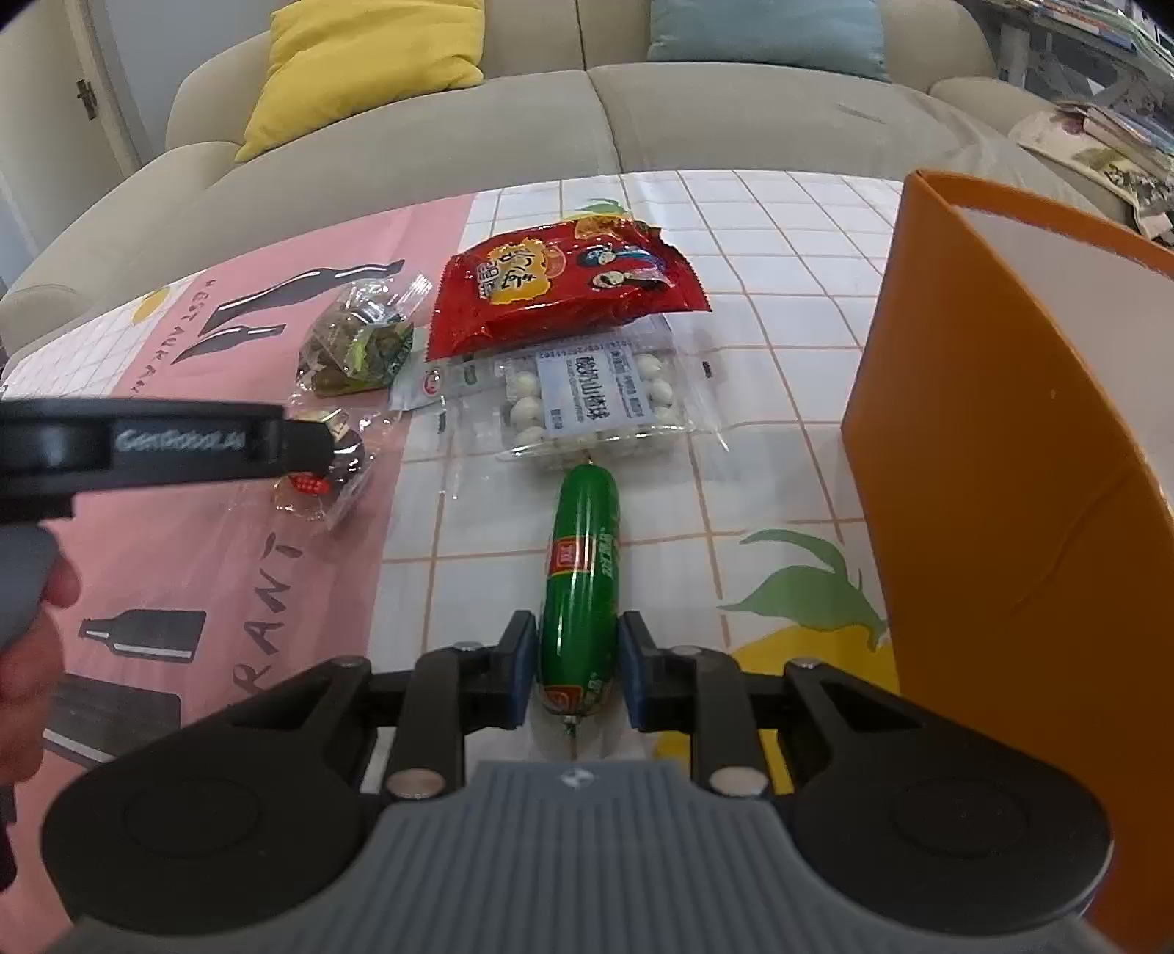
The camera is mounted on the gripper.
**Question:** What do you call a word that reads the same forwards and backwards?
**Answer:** A palindrome

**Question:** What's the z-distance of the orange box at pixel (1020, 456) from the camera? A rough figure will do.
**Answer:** 87 millimetres

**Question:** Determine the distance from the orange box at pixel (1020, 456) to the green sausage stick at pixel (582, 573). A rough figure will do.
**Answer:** 110 millimetres

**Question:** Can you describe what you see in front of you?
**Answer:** My gripper is around a green-wrapped item on a patterned tablecloth with packaged snacks, an orange container to the right, another gripper at the left and a beige sofa with cushions behind.

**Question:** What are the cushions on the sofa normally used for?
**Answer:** They are used for comfort and support when sitting or lying down.

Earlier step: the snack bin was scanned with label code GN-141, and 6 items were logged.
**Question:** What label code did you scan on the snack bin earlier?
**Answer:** GN-141

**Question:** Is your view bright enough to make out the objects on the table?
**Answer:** Yes, it's well lit.

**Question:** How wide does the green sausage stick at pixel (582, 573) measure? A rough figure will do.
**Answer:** 19 millimetres

